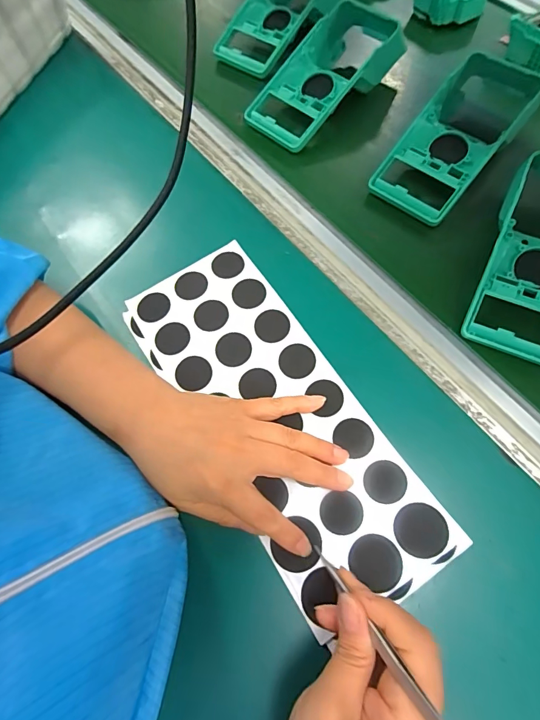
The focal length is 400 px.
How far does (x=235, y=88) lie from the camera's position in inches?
19.02

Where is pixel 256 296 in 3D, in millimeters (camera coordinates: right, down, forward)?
(-11, -54, 344)

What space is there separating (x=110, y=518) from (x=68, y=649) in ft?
0.21

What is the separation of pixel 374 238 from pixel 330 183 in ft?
0.27

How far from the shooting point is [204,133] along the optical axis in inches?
17.45

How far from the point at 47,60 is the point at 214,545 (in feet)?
1.99

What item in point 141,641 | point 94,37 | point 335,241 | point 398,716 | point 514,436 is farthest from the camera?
point 94,37

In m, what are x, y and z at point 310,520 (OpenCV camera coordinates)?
(0.028, 0.112, 0.273)

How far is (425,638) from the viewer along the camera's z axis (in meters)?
0.18

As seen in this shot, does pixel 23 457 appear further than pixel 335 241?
No

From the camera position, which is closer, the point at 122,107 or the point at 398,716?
the point at 398,716

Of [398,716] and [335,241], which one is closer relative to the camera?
[398,716]

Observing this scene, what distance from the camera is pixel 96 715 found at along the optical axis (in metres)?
0.17

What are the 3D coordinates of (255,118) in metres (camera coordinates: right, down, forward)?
(-0.016, -0.265, 0.443)

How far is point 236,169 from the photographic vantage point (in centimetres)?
41.9

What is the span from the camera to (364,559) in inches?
10.26

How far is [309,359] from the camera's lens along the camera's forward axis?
0.32 meters

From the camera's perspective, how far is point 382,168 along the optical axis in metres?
0.40

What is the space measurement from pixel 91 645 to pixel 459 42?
687 mm

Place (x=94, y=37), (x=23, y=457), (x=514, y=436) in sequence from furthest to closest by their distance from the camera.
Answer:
(x=94, y=37), (x=514, y=436), (x=23, y=457)

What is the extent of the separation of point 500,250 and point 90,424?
1.154 ft

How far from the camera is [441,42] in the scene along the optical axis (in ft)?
1.64

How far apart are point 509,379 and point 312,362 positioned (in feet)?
0.51
